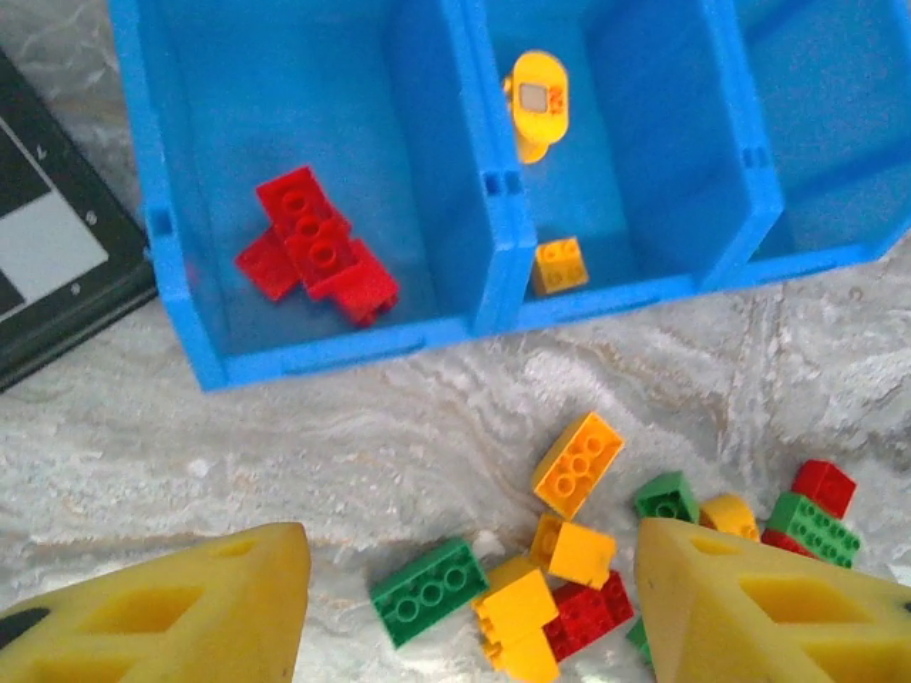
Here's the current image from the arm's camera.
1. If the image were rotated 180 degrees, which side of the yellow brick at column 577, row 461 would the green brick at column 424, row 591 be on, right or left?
right
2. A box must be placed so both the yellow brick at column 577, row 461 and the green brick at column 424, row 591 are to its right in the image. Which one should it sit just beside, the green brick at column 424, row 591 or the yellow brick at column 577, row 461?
the green brick
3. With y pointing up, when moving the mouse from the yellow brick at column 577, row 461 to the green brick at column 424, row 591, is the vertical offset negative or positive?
negative
